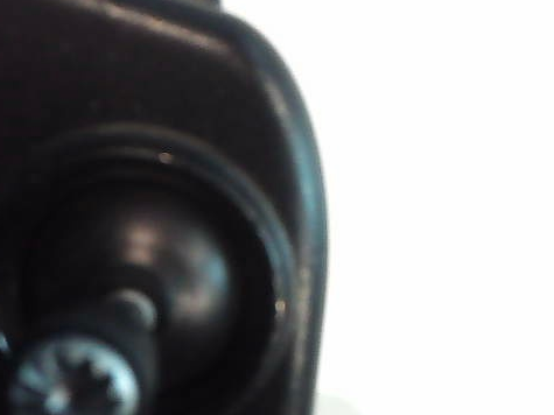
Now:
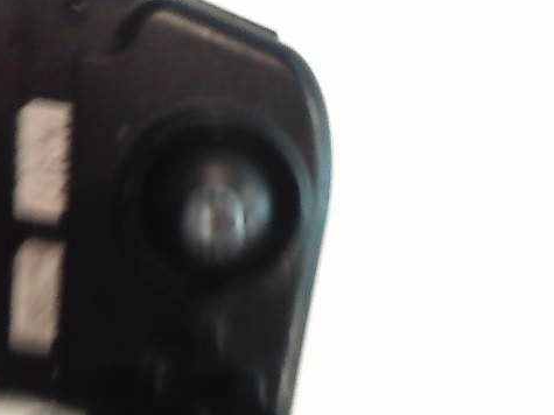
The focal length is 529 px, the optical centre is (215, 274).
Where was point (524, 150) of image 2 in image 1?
out of view
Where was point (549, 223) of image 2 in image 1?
out of view
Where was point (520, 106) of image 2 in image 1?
out of view
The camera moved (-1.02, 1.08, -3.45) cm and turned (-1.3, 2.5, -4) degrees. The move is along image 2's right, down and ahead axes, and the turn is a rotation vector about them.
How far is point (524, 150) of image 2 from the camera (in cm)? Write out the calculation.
Match in image 1: out of view, so can't triangulate
Depth by eye ~ 12.1 cm
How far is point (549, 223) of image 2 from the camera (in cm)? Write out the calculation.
Match in image 1: out of view, so can't triangulate
Depth by eye ~ 12.7 cm
